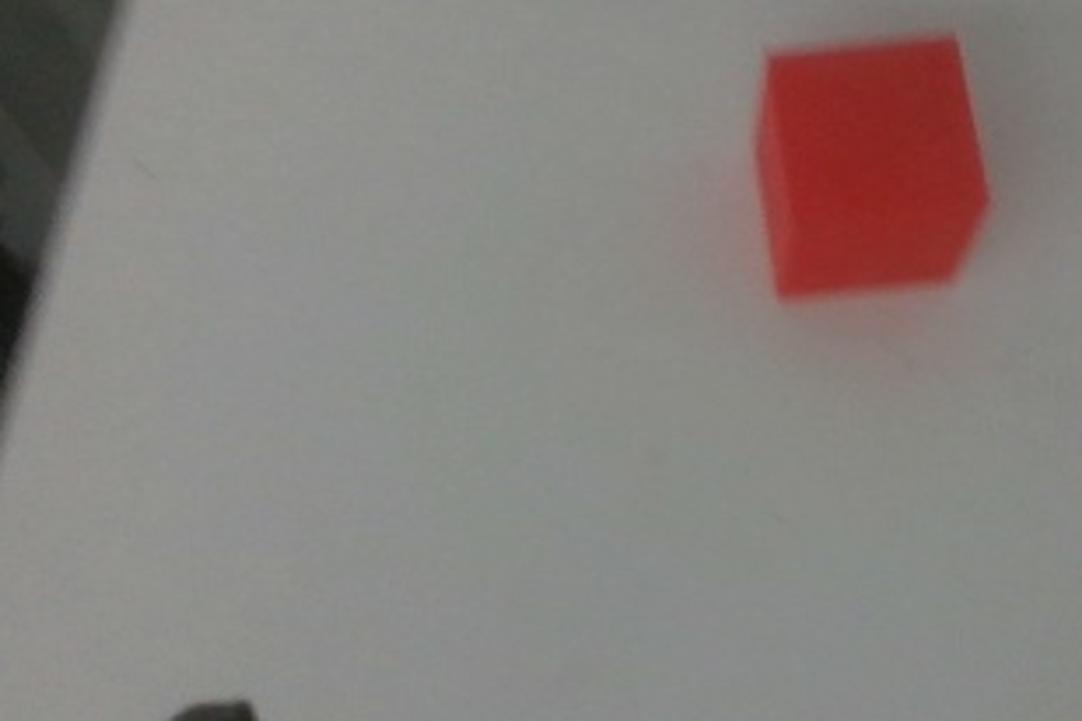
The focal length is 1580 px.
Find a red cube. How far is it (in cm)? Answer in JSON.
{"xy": [870, 166], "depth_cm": 38.5}
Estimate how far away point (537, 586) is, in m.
0.400
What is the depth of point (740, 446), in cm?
41.5
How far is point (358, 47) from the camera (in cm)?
45.6
